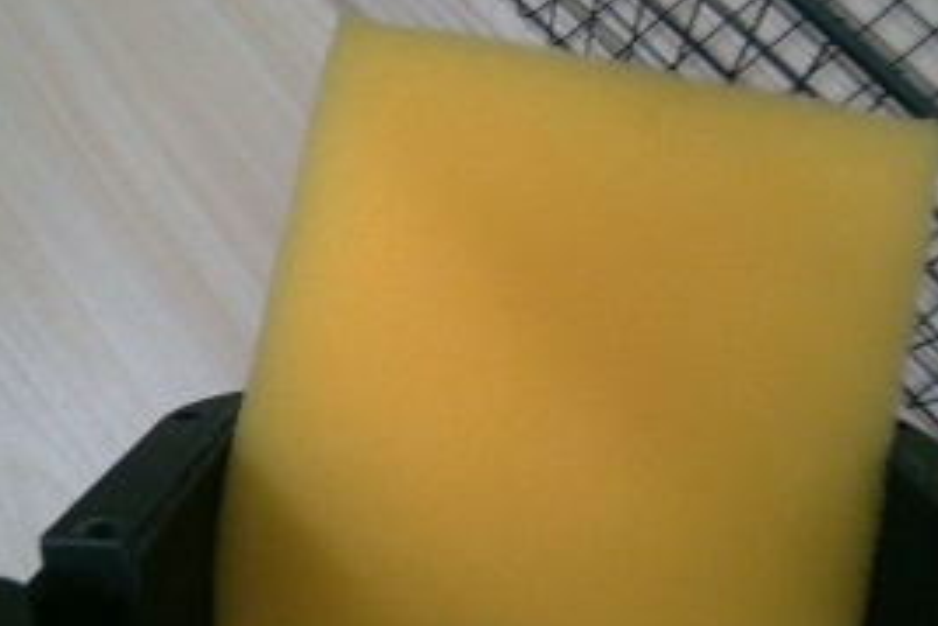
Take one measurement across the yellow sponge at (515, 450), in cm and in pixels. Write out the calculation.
True size ≈ 6.8 cm
Edges: (248, 405), (876, 513)
Size in pixels = √((876 - 248)² + (513 - 405)²) = 637 px
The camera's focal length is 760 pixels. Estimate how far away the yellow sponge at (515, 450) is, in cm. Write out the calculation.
Depth = focal length × true size / size in pixels = 760 × 6.8 / 637 = 8.1 cm
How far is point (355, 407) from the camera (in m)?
0.08
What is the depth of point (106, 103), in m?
0.22
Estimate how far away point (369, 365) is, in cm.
7.9
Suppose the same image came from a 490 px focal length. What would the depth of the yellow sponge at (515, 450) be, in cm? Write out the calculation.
Depth = focal length × true size / size in pixels = 490 × 6.8 / 637 = 5.2 cm
